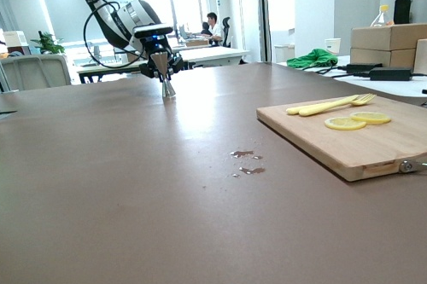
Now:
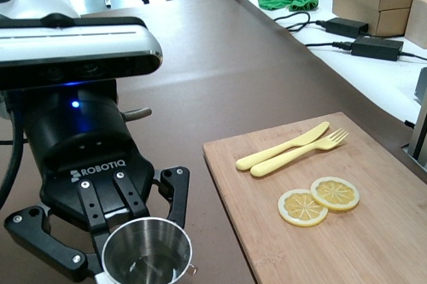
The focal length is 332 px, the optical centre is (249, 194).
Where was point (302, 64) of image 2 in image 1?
[330, 84]
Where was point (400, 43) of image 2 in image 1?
[411, 68]
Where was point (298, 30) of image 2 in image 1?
[323, 73]
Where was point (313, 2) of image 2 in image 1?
[334, 60]
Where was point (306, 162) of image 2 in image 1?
[343, 110]
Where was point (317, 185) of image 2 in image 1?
[354, 114]
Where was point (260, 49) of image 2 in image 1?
[294, 80]
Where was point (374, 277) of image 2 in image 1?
[410, 143]
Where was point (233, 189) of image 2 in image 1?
[286, 121]
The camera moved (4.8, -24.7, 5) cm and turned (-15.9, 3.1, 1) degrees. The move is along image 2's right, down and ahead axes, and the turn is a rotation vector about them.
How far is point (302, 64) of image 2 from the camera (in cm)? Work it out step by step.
Match in image 1: (330, 84)
Lens distortion: small
With the camera's turn undone = (330, 84) rotated by (15.9, -3.1, -1) degrees = (318, -31)
Shift in y = -31 - 64 = -95 px
Pixels from centre = -31 - 194 = -225 px
Depth = (focal length * move down - pixels from centre * move ahead) / shift = (332 * (-24.7) - (-225) * 5) / (-95) = (-8200.4 - (-1125)) / (-95) = -7075.4 / (-95) = 74.5 cm
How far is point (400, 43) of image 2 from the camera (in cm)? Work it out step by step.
Match in image 1: (411, 68)
Lens distortion: small
With the camera's turn undone = (411, 68) rotated by (15.9, -3.1, -1) degrees = (410, -51)
Shift in y = -51 - 43 = -94 px
Pixels from centre = -51 - 194 = -245 px
Depth = (focal length * move down - pixels from centre * move ahead) / shift = (332 * (-24.7) - (-245) * 5) / (-94) = (-8200.4 - (-1225)) / (-94) = -6975.4 / (-94) = 74.2 cm
